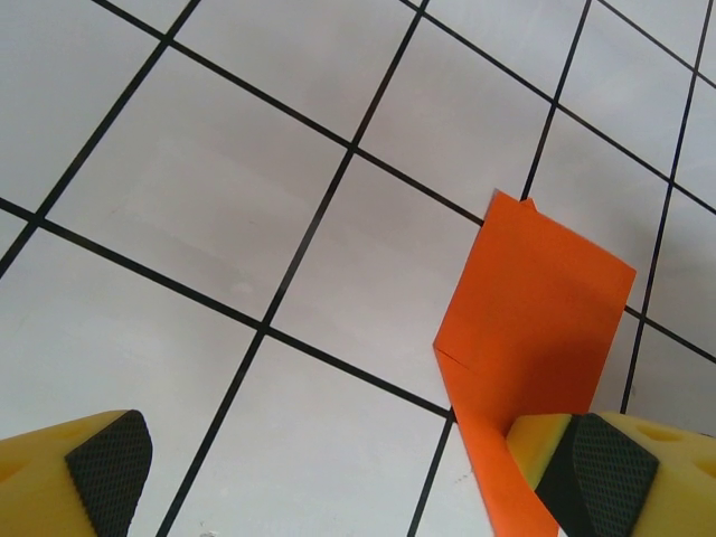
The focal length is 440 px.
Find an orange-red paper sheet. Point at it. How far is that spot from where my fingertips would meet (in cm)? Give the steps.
Where the fingertips would meet: at (362, 432), depth ≈ 9.4 cm
Orange-red paper sheet: at (533, 316), depth ≈ 23.8 cm
Forward = object depth − fingertip depth = 23.8 − 9.4 = 14.4 cm
Right of the fingertips ≈ 9.4 cm
Down from the fingertips ≈ -1.0 cm
Total distance = √(forward² + right² + down²) = √(14.4² + 9.4² + (-1.0)²) = 17.2 cm
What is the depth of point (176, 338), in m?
0.182
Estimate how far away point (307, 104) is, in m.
0.220
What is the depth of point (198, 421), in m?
0.179
